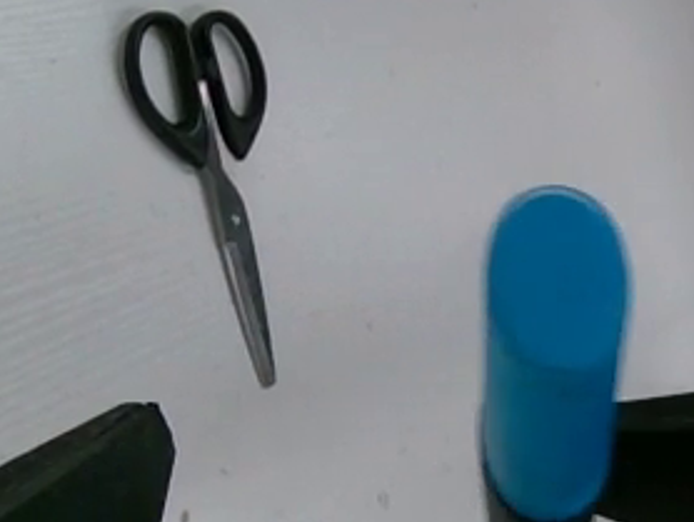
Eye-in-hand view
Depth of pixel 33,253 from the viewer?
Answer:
36.4 cm
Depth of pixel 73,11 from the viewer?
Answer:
38.7 cm
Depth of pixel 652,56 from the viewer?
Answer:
69.6 cm
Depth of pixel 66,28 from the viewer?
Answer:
38.4 cm
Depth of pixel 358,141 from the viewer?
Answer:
48.0 cm
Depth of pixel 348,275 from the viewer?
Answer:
46.5 cm
